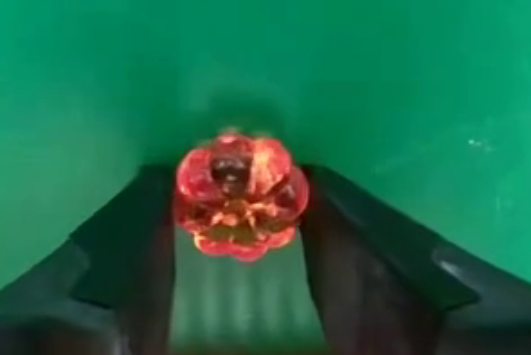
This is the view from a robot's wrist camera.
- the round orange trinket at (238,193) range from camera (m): 0.097
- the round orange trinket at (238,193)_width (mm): 22
